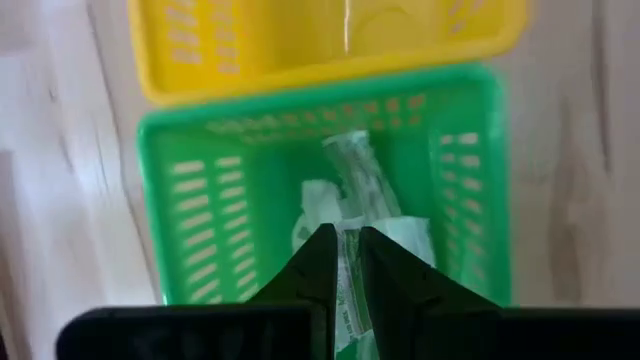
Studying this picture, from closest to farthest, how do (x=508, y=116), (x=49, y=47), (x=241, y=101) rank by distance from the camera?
(x=241, y=101), (x=508, y=116), (x=49, y=47)

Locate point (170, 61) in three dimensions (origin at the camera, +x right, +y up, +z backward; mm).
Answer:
(-52, 42, -111)

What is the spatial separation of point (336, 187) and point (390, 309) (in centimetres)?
7.5

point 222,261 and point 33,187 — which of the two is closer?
point 222,261

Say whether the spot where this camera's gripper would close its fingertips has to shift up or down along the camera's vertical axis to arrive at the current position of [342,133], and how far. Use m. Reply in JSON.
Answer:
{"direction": "up", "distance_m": 0.040}

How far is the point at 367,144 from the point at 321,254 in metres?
0.070

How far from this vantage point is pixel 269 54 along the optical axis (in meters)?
0.148

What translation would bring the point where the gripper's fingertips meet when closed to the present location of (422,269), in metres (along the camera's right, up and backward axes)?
(0.013, -0.001, 0.035)

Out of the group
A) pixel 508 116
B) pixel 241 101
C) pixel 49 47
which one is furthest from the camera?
pixel 49 47

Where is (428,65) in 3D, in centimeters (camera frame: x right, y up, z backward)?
(2.8, 3.1, -8.4)

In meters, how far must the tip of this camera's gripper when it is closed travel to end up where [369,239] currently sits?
0.015

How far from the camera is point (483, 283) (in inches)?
3.88

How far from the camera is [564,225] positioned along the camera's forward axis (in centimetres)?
13.3

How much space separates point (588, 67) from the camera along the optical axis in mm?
123

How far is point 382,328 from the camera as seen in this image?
0.082 metres

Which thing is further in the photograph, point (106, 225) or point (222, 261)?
point (106, 225)

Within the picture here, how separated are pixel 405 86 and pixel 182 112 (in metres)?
0.070

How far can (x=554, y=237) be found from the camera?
0.134 meters

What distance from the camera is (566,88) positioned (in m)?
0.126

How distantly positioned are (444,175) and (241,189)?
91mm

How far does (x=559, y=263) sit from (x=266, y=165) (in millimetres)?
136

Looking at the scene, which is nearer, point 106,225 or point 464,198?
point 464,198

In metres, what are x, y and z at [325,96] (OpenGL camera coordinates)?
(0.001, 0.025, -0.093)

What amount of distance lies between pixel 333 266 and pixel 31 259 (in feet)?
0.768

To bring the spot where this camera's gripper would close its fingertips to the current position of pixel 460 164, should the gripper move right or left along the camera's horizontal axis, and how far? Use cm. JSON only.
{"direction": "right", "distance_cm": 3.7}

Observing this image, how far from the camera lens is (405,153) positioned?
5.53 inches

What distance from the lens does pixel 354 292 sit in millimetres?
120
